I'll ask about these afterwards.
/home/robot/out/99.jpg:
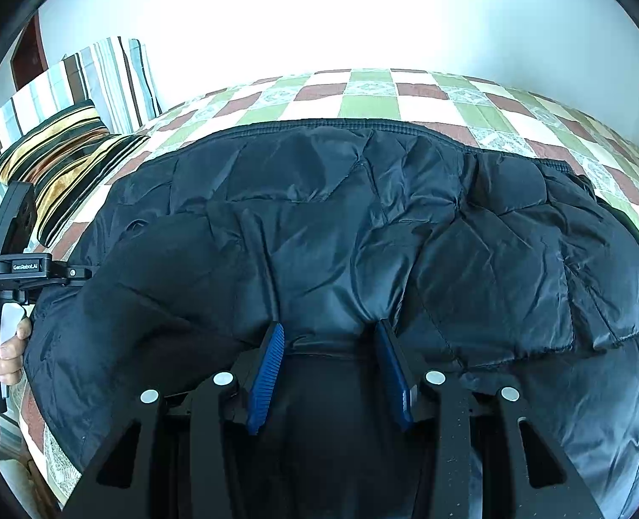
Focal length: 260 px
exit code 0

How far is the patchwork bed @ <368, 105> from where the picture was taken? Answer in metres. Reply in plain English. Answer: Roughly 0.366 m from the viewpoint.
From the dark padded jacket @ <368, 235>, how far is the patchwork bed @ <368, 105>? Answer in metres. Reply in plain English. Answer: Roughly 0.336 m in a straight line.
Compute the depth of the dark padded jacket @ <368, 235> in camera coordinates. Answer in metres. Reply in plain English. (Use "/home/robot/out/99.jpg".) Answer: 0.136 m.
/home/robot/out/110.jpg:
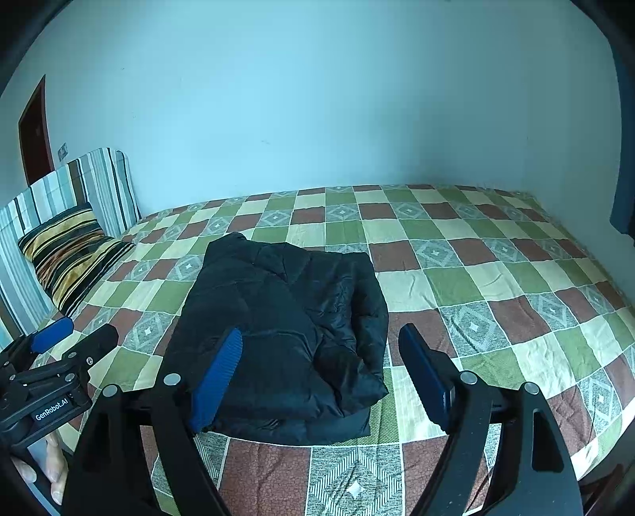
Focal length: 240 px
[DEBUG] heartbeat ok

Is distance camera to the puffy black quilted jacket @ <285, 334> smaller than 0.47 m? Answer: yes
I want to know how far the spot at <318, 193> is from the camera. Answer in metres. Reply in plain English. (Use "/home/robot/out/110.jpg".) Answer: 0.836 m or so.
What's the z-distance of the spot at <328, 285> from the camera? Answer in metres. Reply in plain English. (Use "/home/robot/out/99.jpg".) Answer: Close to 0.121 m.
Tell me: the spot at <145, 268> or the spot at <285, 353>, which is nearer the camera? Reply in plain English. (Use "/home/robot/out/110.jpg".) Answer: The spot at <285, 353>, it seems.
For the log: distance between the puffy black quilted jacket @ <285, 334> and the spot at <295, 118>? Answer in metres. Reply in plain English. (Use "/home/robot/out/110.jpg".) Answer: It's about 0.787 m.
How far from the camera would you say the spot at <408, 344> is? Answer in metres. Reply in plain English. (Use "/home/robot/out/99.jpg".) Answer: The camera is 0.107 m from the spot at <408, 344>.
